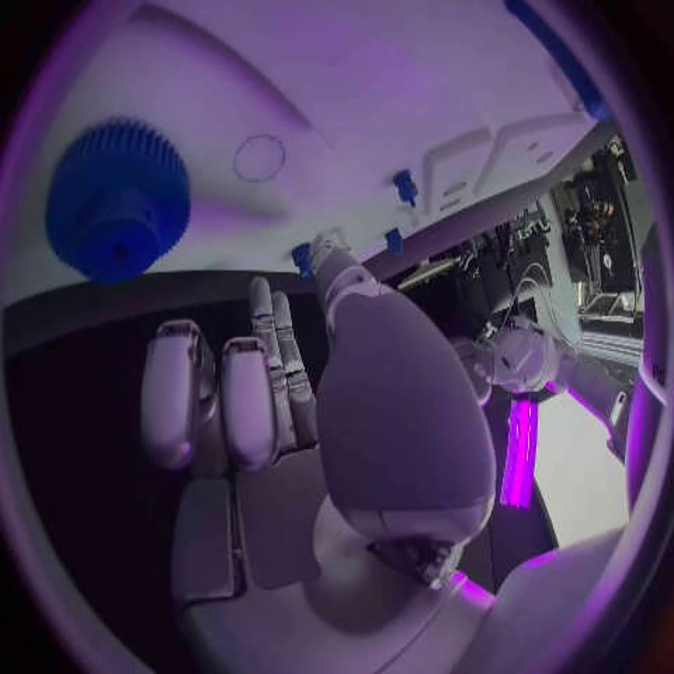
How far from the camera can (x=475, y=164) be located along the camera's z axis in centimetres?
10.6

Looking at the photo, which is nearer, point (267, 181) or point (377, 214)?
point (267, 181)

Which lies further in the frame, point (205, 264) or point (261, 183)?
point (205, 264)

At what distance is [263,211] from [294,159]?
0.115 feet

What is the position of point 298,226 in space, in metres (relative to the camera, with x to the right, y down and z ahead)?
(-0.025, -0.067, 0.134)

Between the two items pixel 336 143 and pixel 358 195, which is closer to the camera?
pixel 336 143

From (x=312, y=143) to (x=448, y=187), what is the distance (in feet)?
0.449

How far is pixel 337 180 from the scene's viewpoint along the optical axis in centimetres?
10.2

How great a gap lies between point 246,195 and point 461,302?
2444 millimetres

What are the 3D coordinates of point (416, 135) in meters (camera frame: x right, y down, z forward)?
(0.049, -0.092, 0.078)

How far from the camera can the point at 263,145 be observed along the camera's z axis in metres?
0.060

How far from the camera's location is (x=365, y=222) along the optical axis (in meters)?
0.172

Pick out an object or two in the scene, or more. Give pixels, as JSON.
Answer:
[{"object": "ridged blue gear", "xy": [117, 197]}]

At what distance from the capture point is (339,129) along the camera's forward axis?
0.067 meters

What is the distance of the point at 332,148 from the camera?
76 mm

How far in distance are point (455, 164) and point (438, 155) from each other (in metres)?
0.021

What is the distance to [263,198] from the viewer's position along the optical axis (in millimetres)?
91

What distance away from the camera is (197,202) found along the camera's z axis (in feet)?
0.224
